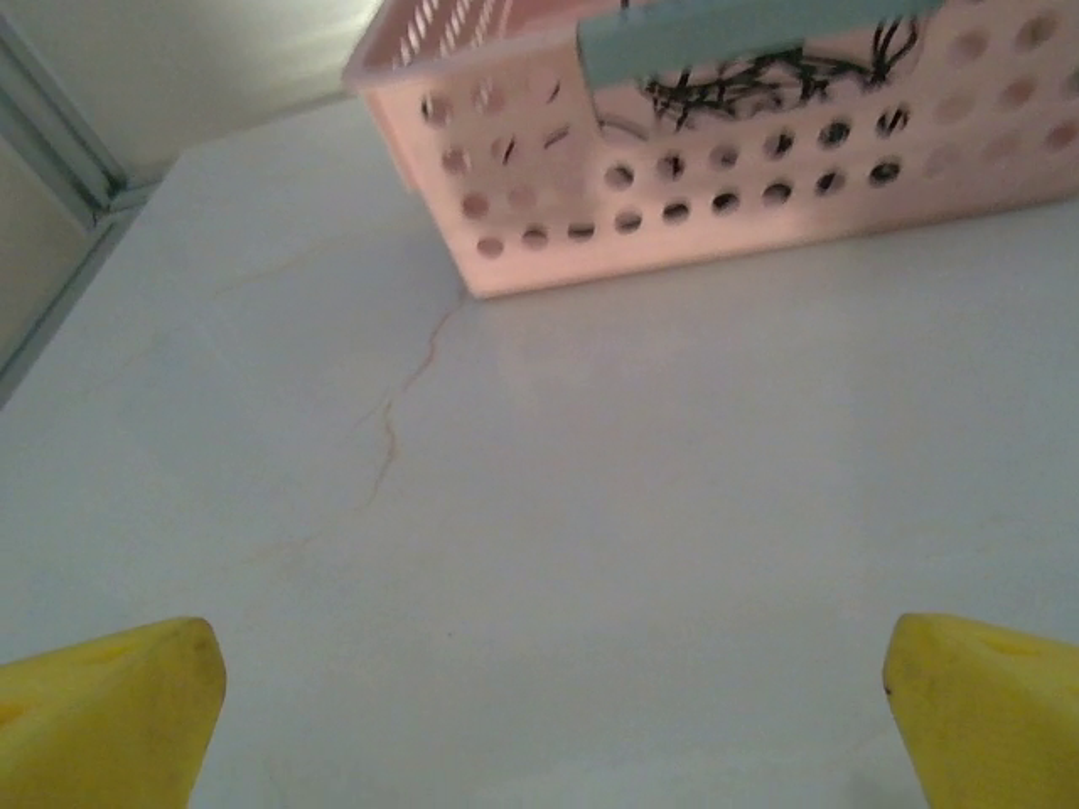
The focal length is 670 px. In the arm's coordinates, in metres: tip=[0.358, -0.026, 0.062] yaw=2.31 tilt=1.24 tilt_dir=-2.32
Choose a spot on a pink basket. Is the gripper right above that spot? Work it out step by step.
Pink basket: pixel (938, 117)
Going straight down, the gripper lands at: (610, 756)
Gap right in the picture: about 0.105 m
Gap up in the picture: about 0.133 m
Picture right, in the arm's axes = (cos(yaw), sin(yaw)) = (cos(2.31), sin(2.31)) = (-0.674, 0.739)
Picture up, in the arm's axes = (-sin(yaw), cos(yaw)) = (-0.739, -0.674)
Move = gap right * picture right + gap up * picture up = 0.105 * (-0.674, 0.739) + 0.133 * (-0.739, -0.674) = (-0.169, -0.012) m
Goal = tip + move = (0.358, -0.026) + (-0.169, -0.012) = (0.189, -0.038) m
Distance to move = sqrt((-0.169)^2 + (-0.012)^2) = 0.169 m
Lined up (within 0.02 m)? 0.169 >= 0.02, so no
